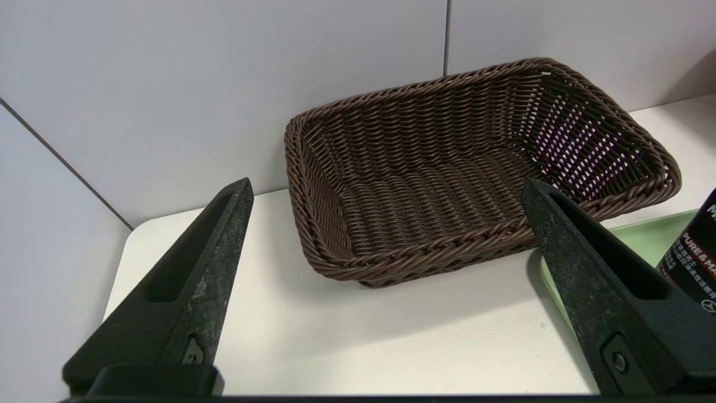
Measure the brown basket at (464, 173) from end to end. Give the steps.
True size ~ 30.1 cm
Opposite edges: (292, 209), (643, 127)
Apparent size = sqrt((643 - 292)**2 + (209 - 127)**2) = 360 px
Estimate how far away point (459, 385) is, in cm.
28.4
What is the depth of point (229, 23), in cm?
30.4
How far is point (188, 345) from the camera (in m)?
0.071
